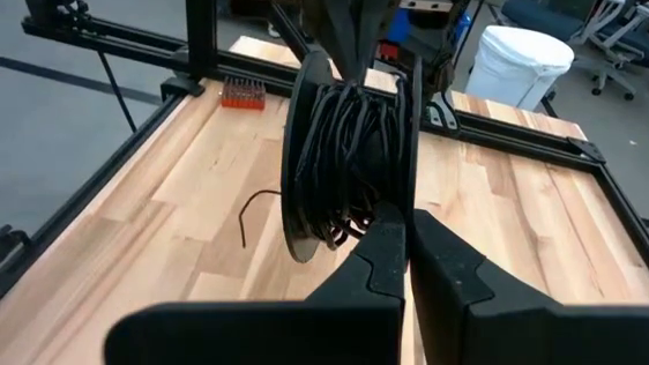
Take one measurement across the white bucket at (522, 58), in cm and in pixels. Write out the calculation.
True size ≈ 37.5 cm
Edge pixels: (476, 55), (556, 78)
Apparent size = sqrt((556 - 476)^2 + (78 - 55)^2) = 83 px
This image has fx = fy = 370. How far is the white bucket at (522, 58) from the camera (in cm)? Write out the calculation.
Depth = focal length * true size / apparent size = 370 * 37.5 / 83 = 167.2 cm
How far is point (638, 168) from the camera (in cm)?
236.6
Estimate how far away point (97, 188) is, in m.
0.412
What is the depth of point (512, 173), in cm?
63.1
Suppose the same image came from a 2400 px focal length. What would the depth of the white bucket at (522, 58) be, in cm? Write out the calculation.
Depth = focal length * true size / apparent size = 2400 * 37.5 / 83 = 1084.3 cm
